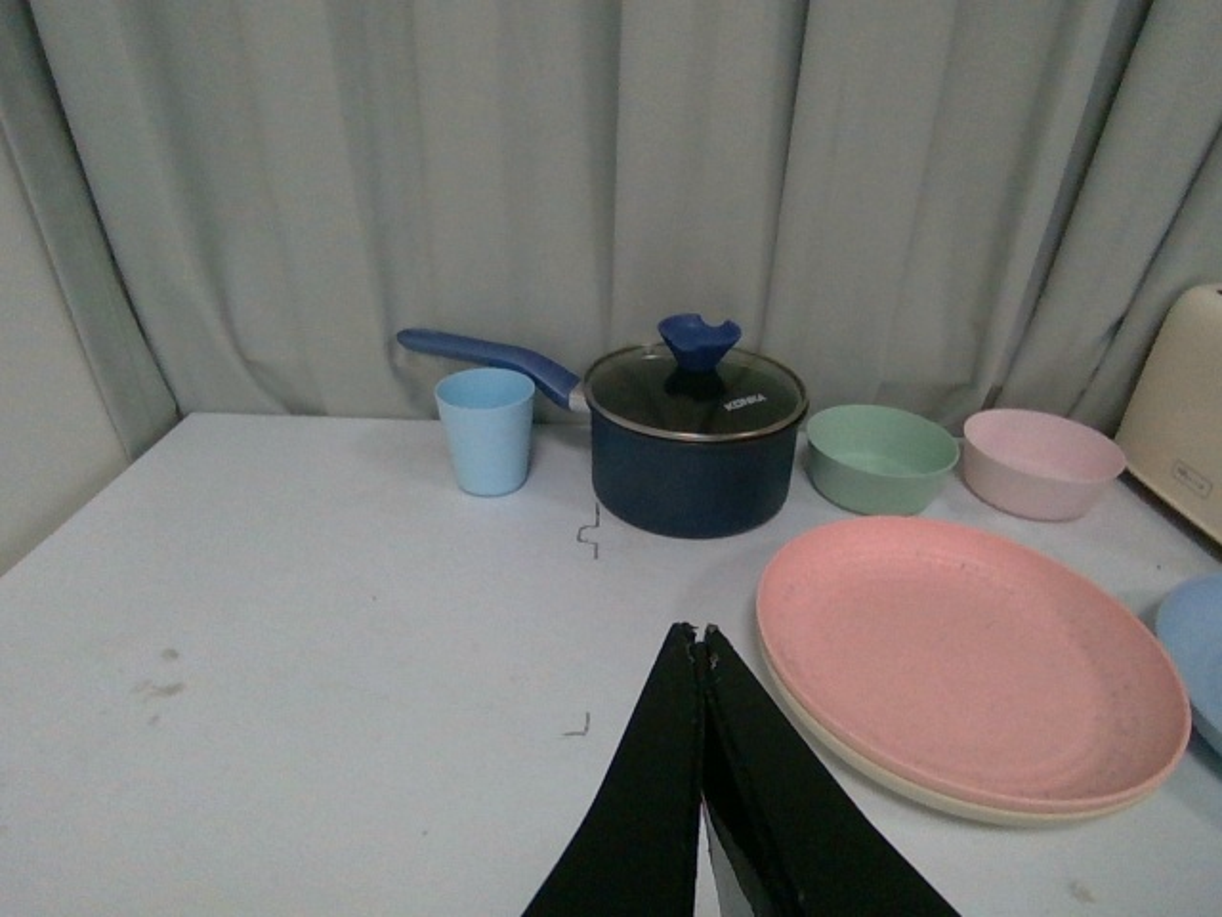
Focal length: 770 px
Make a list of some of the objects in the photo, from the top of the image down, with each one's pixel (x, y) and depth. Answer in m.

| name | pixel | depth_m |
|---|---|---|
| blue saucepan with lid | [495, 358] | 0.612 |
| light blue cup | [485, 413] | 0.554 |
| cream toaster | [1169, 434] | 0.595 |
| green bowl | [865, 459] | 0.654 |
| pink bowl | [1032, 465] | 0.649 |
| blue plate | [1188, 621] | 0.469 |
| pink plate | [972, 673] | 0.437 |

